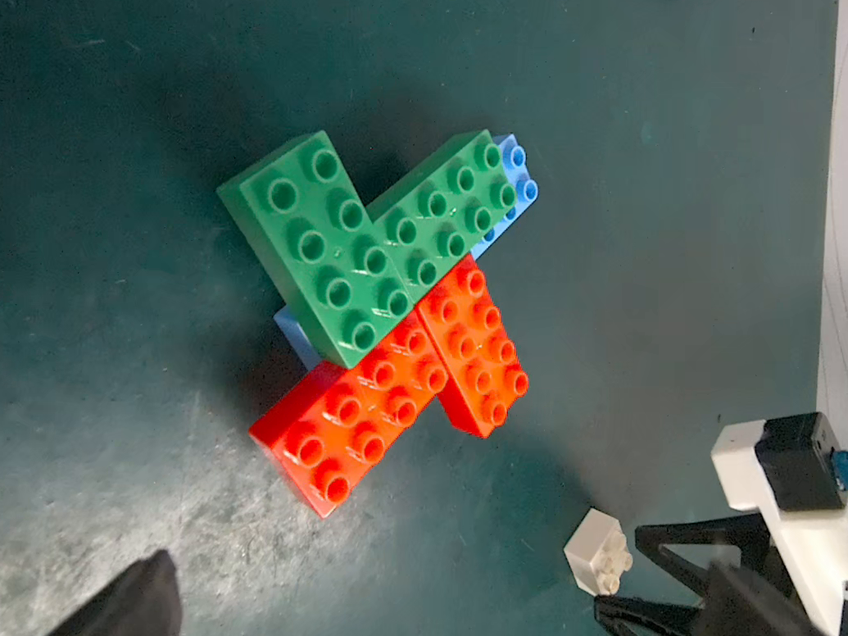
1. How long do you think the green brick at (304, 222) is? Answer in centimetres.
close to 6.0 cm
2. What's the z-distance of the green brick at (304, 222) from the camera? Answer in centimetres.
15.8 cm or so.
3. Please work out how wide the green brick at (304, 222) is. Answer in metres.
Something like 0.034 m.
